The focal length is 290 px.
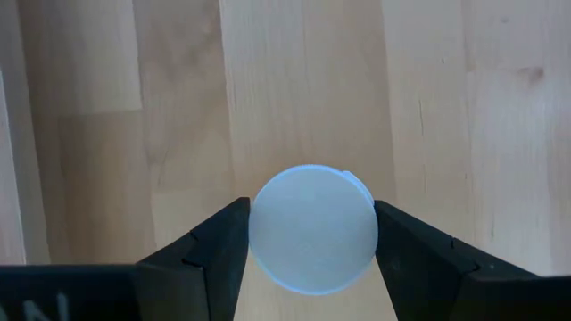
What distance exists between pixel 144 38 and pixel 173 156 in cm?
6.8

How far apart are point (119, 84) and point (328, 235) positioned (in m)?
0.145

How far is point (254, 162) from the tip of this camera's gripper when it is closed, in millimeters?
67

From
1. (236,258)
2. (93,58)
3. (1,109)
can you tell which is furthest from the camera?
(93,58)

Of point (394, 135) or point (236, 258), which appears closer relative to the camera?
point (236, 258)

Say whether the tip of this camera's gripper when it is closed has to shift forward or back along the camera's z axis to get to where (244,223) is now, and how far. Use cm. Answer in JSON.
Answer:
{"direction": "back", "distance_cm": 1.9}

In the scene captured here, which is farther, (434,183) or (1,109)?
(434,183)

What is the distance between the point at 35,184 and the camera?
0.410 feet

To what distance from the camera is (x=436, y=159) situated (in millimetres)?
171

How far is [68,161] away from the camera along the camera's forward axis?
16.2cm

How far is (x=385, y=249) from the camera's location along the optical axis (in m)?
0.095

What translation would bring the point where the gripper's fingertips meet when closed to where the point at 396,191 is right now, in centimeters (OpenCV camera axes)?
(5.4, -0.2, 6.1)

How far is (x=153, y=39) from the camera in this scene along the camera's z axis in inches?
6.38

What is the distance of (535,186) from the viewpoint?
17.3 cm

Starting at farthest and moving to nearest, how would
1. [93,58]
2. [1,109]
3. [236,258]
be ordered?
[93,58] > [1,109] > [236,258]

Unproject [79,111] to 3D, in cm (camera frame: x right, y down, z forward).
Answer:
(-11.7, -2.9, 16.1)

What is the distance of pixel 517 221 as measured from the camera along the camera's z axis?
17.3 cm

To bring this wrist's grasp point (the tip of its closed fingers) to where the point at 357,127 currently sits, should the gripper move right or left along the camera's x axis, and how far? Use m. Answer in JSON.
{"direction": "right", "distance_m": 0.030}

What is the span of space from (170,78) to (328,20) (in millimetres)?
96

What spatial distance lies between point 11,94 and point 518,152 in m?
0.260

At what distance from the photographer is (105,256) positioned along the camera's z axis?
0.539 ft

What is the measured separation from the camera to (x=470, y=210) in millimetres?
172

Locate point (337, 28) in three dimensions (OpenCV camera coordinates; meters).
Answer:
(0.029, -0.078, 0.166)

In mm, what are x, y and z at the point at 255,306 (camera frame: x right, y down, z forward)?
(-19, 84, 169)

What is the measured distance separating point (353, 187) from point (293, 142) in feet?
0.247
